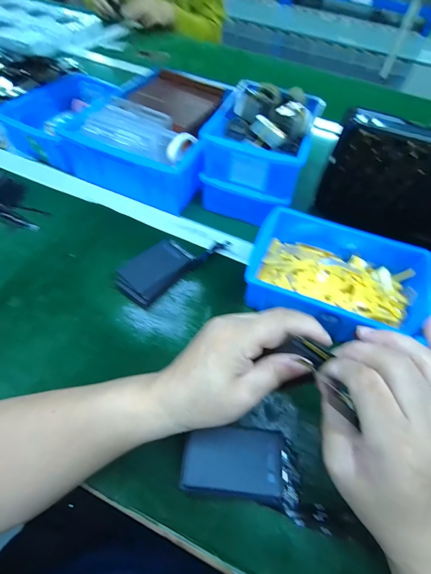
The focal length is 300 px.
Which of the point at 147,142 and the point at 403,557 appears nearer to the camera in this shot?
the point at 403,557

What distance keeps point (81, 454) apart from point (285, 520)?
7.00 inches

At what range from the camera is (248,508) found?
250 mm

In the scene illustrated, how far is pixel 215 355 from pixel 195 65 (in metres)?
0.87

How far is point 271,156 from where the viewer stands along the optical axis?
0.37m

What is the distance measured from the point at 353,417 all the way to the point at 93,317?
287 mm

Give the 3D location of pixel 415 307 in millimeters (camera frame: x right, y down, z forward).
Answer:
(235, 24, 347)

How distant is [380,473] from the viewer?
0.511 ft

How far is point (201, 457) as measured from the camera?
0.23 meters

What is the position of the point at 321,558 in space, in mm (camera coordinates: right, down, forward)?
(84, 214, 234)

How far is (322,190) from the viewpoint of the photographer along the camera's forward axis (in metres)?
0.46

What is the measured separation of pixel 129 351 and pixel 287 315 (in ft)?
0.67

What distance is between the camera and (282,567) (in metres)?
0.23

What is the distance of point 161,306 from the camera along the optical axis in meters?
0.36

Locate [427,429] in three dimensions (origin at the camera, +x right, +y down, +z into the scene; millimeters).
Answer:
(111, 75, 155)

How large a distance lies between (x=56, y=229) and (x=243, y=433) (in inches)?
14.53

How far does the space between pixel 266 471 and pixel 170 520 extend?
0.09 m

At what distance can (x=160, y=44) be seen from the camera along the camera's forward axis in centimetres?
86.2

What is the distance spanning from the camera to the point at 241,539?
0.24 meters

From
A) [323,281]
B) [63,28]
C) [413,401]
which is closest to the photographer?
[413,401]

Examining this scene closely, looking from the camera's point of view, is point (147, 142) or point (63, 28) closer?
point (147, 142)

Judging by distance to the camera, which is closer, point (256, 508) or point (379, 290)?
point (256, 508)

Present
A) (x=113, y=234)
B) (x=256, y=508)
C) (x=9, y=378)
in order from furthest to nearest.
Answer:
(x=113, y=234) > (x=9, y=378) > (x=256, y=508)
